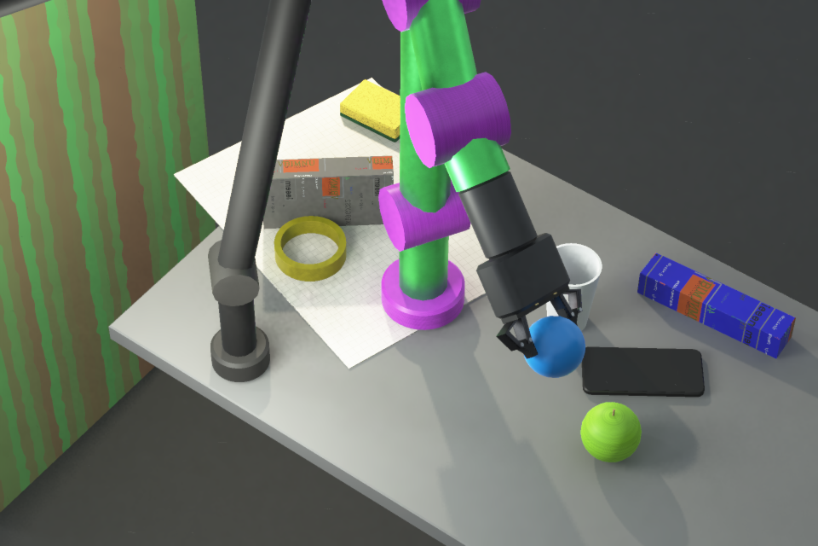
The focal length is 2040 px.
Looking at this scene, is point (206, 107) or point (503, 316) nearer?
point (503, 316)

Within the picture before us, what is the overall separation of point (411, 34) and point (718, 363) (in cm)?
63.6

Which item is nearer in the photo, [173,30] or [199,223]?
[173,30]

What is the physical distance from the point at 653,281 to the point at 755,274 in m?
1.068

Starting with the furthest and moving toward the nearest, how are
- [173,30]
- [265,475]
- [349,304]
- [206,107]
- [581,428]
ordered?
1. [206,107]
2. [265,475]
3. [173,30]
4. [349,304]
5. [581,428]

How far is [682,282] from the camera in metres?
2.576

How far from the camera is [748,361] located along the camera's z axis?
2.542 metres

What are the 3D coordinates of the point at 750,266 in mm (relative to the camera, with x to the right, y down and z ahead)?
(606, -11, 3619)

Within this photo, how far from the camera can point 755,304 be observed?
8.373 feet

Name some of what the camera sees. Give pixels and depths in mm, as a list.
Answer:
- box (328, 189): 2632 mm
- phone (642, 372): 2518 mm

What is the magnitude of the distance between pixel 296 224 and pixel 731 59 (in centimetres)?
157.4

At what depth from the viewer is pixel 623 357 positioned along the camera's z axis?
99.73 inches

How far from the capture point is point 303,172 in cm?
262.0

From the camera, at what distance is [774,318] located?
2537 millimetres

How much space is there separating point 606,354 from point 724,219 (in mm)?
1219

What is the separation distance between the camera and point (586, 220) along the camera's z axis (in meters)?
2.699

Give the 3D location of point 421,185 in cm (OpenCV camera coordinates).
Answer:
(1.5, -10.3, 240.2)

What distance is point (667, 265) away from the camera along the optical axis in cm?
259.5
